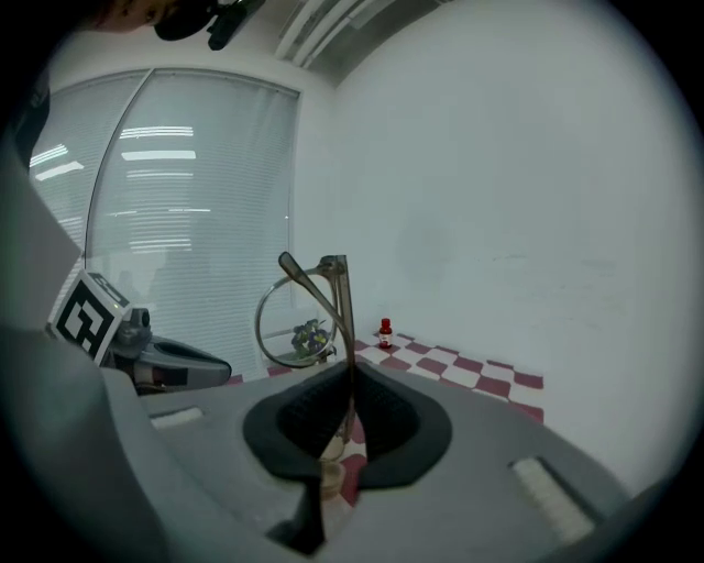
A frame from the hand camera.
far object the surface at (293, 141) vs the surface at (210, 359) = surface at (293, 141)
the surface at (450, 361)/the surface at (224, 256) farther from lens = surface at (224, 256)
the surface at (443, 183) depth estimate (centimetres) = 47
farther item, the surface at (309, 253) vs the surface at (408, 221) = surface at (309, 253)
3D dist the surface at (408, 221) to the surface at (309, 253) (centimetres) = 56
